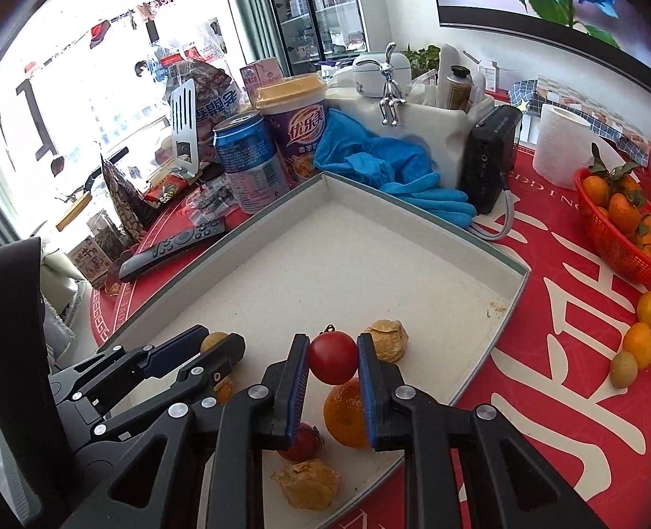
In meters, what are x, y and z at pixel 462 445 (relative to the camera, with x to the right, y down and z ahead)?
(0.042, 0.056, 0.060)

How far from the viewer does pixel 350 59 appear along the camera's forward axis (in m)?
1.426

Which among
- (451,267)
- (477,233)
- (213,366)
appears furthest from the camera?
(477,233)

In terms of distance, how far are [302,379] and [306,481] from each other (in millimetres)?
58

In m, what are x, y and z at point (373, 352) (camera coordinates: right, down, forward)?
(0.019, 0.035, 0.100)

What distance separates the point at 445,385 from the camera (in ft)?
0.439

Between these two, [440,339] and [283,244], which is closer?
[440,339]

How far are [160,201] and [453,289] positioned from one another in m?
0.435

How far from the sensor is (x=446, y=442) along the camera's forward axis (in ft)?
0.174

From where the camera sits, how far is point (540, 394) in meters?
0.111

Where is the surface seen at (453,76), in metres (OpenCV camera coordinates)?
(0.106, -0.161, 0.164)

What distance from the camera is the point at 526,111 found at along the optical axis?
856 millimetres

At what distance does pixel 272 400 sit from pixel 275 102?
0.840 feet

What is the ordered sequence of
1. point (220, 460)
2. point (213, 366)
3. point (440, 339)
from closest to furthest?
1. point (220, 460)
2. point (213, 366)
3. point (440, 339)

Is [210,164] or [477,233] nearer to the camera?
[477,233]

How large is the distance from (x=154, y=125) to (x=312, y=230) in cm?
271.2

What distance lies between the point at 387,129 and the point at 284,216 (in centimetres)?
13.4

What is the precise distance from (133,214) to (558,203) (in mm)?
619

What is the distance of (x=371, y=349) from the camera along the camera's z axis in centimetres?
10.2

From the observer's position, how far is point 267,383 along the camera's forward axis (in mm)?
86

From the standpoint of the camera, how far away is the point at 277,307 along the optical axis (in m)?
0.197

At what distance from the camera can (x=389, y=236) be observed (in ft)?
0.731

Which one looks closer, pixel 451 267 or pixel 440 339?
pixel 440 339
